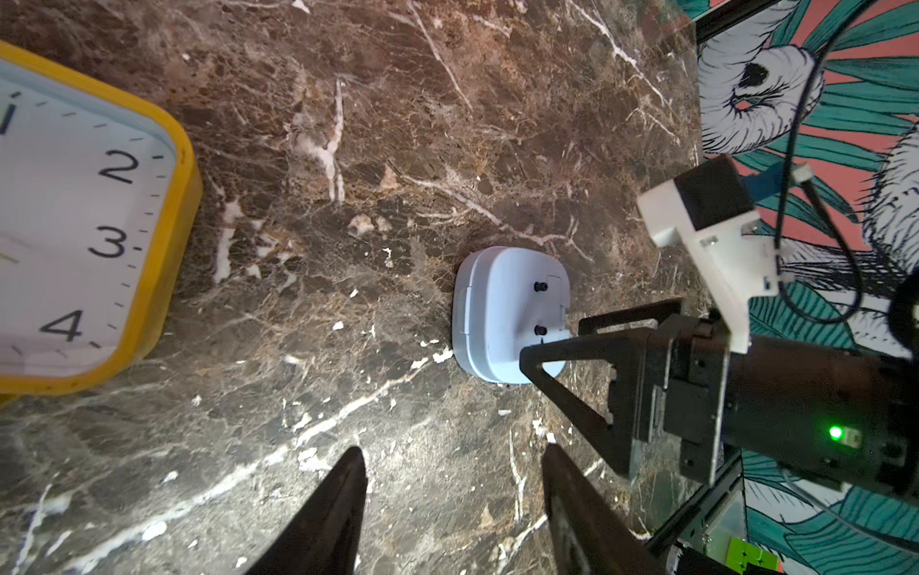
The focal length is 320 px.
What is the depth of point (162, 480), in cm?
14.4
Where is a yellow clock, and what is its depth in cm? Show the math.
Pixel: (75, 238)
Opposite edges: (101, 82), (101, 384)
Size in the image = 384 - 82 = 302 px
Actual size ≈ 9.5 cm
Distance = focal length * actual size / size in the image = 320 * 9.5 / 302 = 10.1 cm
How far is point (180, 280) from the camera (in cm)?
15.1
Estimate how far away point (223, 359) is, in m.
0.158
